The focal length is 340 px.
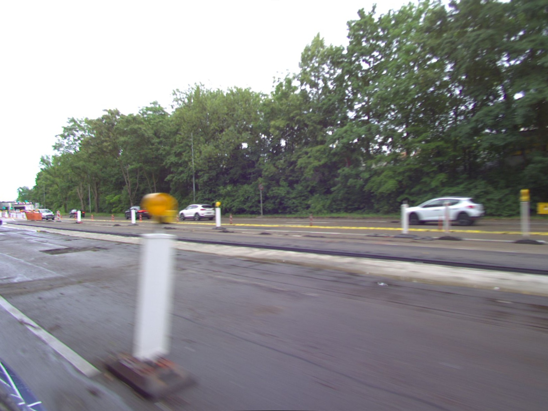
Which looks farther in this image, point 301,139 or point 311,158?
point 301,139

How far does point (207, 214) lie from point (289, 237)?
20340mm

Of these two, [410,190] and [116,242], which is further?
[410,190]

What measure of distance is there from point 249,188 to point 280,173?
165 inches

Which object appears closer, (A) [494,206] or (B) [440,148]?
(A) [494,206]

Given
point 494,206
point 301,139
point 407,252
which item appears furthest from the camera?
point 301,139

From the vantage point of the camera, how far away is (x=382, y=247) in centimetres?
1013

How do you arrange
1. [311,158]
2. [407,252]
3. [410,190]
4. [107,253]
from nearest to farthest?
[407,252]
[107,253]
[410,190]
[311,158]

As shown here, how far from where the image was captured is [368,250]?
32.1ft

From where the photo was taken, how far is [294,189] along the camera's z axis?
3344 centimetres

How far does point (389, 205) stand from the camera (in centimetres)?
2578

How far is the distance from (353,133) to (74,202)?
70.6 meters

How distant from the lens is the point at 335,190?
28359 millimetres

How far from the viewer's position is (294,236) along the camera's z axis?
14172 millimetres

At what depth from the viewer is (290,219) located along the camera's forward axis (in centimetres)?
2937

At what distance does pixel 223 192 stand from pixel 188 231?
674 inches

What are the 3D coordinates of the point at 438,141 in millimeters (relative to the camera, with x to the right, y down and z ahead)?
(10797, -4085, 22270)

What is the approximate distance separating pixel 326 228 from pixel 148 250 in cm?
930

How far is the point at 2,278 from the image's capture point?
7.70 metres

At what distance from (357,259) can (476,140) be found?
612 inches

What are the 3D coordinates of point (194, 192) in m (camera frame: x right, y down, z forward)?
(-11.24, -1.74, 48.08)

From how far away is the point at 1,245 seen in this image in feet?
50.6

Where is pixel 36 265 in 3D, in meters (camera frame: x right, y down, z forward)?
(-6.46, 1.60, 9.38)
